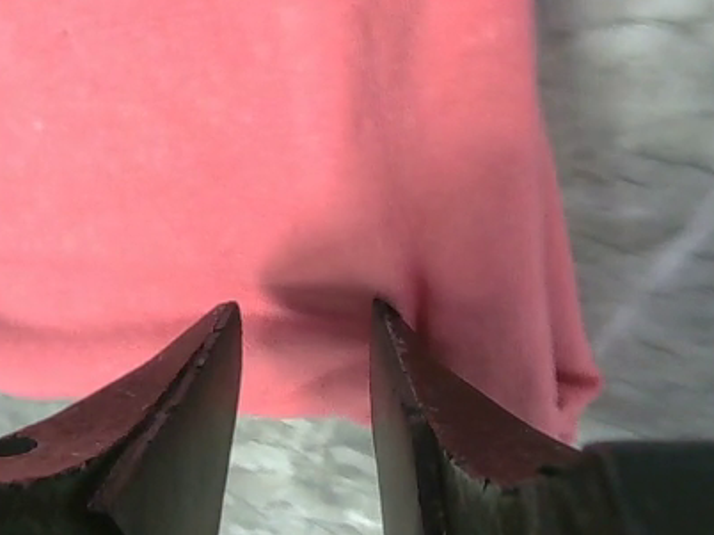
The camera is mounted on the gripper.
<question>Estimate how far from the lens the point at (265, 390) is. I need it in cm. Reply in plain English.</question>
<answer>The camera's distance to the point at (265, 390) comes out to 17.0 centimeters.</answer>
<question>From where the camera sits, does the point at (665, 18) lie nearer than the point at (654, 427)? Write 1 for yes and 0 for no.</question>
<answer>1</answer>
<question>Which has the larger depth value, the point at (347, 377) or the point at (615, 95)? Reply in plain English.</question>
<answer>Checking the point at (347, 377) against the point at (615, 95), the farther from the camera turns out to be the point at (347, 377).</answer>
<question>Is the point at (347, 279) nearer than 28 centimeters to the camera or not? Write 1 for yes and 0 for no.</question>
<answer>1</answer>
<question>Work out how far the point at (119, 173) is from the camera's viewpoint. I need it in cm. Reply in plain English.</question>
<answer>The camera depth at the point at (119, 173) is 16.3 centimeters.</answer>
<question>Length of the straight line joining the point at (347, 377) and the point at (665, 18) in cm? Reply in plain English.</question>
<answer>The segment joining the point at (347, 377) and the point at (665, 18) has a length of 9.6 centimeters.</answer>
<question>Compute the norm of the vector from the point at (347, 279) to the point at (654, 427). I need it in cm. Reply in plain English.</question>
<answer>The point at (347, 279) and the point at (654, 427) sit about 6.9 centimeters from each other.</answer>
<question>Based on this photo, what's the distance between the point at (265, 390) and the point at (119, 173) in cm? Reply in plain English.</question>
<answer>The segment joining the point at (265, 390) and the point at (119, 173) has a length of 6.3 centimeters.</answer>
